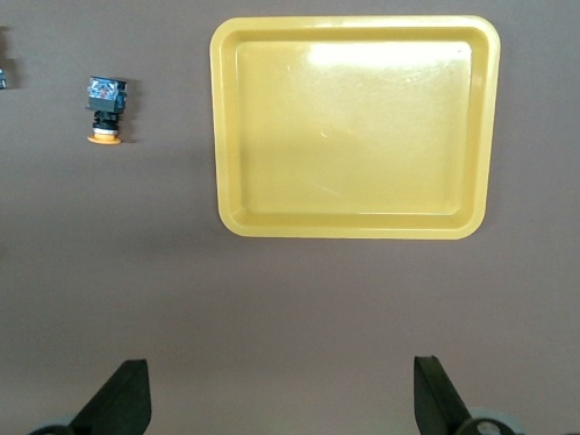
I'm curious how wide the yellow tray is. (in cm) Approximately 33.3 cm
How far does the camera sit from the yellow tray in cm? Approximately 57.1 cm
